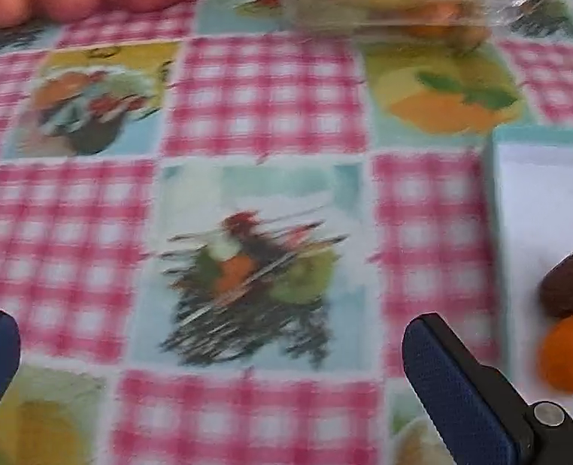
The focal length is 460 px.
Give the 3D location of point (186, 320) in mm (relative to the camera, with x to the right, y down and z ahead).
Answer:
(-48, 43, 218)

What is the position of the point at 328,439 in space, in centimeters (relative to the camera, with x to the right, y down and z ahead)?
(2.1, 9.1, 18.9)

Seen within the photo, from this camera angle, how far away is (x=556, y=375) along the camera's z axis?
6.78 inches

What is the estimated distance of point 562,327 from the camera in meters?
0.18

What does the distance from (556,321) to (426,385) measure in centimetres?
14.2

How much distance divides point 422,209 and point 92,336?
182mm

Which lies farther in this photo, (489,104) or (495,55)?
(495,55)

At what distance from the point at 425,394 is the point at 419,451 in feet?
0.34

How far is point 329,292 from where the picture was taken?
22.3 cm

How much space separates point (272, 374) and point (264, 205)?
0.09 metres

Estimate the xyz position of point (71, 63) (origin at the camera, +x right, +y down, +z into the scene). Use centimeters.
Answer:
(-16.4, -13.0, 31.1)

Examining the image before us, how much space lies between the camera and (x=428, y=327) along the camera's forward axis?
0.340 feet

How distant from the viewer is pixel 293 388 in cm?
20.1

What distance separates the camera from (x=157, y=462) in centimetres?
18.4

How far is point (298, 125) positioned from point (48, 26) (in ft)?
0.88

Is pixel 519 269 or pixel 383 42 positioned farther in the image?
pixel 383 42

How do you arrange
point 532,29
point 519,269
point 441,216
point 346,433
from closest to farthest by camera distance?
point 346,433 < point 519,269 < point 441,216 < point 532,29

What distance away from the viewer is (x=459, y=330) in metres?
0.21

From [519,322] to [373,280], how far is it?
7.8 centimetres

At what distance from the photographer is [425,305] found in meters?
0.22

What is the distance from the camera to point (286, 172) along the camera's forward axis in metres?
0.25

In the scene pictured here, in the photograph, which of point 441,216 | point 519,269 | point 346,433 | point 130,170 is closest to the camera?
point 346,433

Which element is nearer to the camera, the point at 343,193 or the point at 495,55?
the point at 343,193
